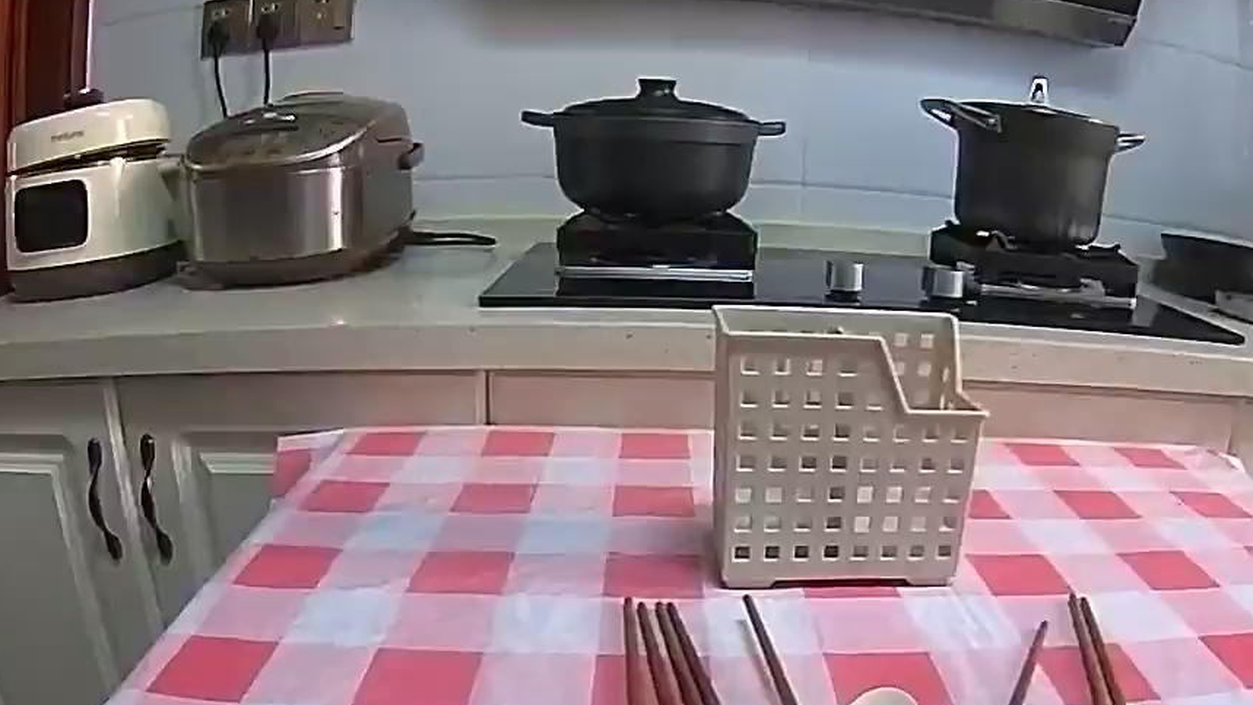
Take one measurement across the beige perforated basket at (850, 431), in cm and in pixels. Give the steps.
Physical size ≈ 14.6 cm
Opposite edges: (716, 447), (977, 447)
Size in pixels = 977 - 716 = 261 px
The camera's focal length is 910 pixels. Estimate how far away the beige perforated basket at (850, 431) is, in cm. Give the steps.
Distance = focal length × physical size / size in pixels = 910 × 14.6 / 261 = 50.9 cm
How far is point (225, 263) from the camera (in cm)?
88.7
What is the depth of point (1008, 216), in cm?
98.3
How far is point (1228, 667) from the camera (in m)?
0.433
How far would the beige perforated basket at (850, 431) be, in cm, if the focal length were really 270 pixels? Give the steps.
Distance = focal length × physical size / size in pixels = 270 × 14.6 / 261 = 15.1 cm
